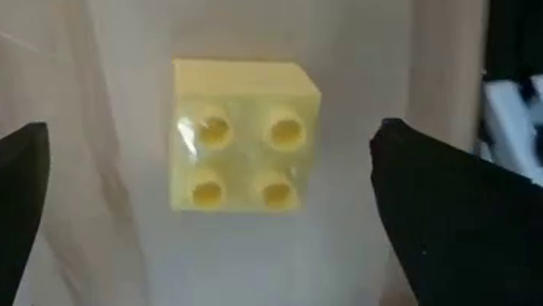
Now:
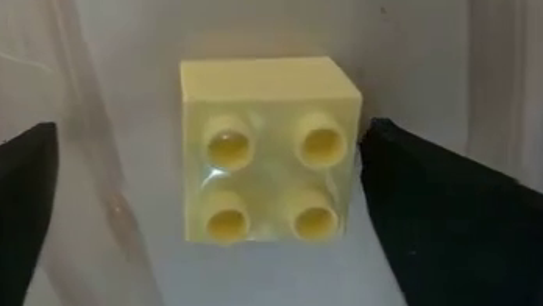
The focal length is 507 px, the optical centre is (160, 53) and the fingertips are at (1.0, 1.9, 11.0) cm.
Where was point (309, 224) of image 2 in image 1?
[273, 196]
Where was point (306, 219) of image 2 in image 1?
[271, 192]
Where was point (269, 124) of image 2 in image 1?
[245, 114]
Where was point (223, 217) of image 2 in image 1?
[204, 188]
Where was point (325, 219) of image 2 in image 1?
[286, 193]
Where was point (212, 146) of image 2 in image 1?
[197, 130]
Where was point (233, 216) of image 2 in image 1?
[212, 187]
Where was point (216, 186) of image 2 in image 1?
[199, 163]
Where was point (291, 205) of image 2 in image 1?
[259, 180]
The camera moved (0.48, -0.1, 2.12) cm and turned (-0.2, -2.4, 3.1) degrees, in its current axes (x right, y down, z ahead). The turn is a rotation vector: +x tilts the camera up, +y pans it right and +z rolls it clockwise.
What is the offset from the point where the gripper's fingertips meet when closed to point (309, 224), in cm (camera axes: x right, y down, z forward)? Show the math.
Match in image 1: (273, 196)
Lens distortion: small
With the camera's turn undone = (273, 196) rotated by (0.2, 2.4, -3.1) degrees = (303, 189)
Disparity in y = 189 - 224 = -35 px
Pixels from centre = 189 - 53 = 136 px
Depth = (focal length × move down - pixels from centre × move ahead) / disparity = (507 × (-0.1) - 136 × 2.12) / (-35) = (-50.7 - 288.32) / (-35) = -339.02 / (-35) = 9.7 cm
Right of the camera = (x - centre x) × depth / focal length = (309 - 160) × 9.7 / 507 = 2.9 cm
Down from the camera = (y - centre y) × depth / focal length = (224 - 53) × 9.7 / 507 = 3.3 cm
From the fingertips = (right, down, depth) - fingertips = (2.9, 3.3, 9.7) - (1.0, 1.9, 11.0) = (1.9, 1.4, -1.3) cm
Between the fingers? yes
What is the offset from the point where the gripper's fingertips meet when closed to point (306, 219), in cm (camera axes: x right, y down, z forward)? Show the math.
Match in image 1: (271, 192)
Lens distortion: small
With the camera's turn undone = (271, 192) rotated by (0.2, 2.4, -3.1) degrees = (301, 185)
Disparity in y = 185 - 219 = -34 px
Pixels from centre = 185 - 53 = 132 px
Depth = (focal length × move down - pixels from centre × move ahead) / disparity = (507 × (-0.1) - 132 × 2.12) / (-34) = (-50.7 - 279.84) / (-34) = -330.54 / (-34) = 9.7 cm
Right of the camera = (x - centre x) × depth / focal length = (306 - 160) × 9.7 / 507 = 2.8 cm
Down from the camera = (y - centre y) × depth / focal length = (219 - 53) × 9.7 / 507 = 3.2 cm
From the fingertips = (right, down, depth) - fingertips = (2.8, 3.2, 9.7) - (1.0, 1.9, 11.0) = (1.8, 1.3, -1.3) cm
Between the fingers? yes
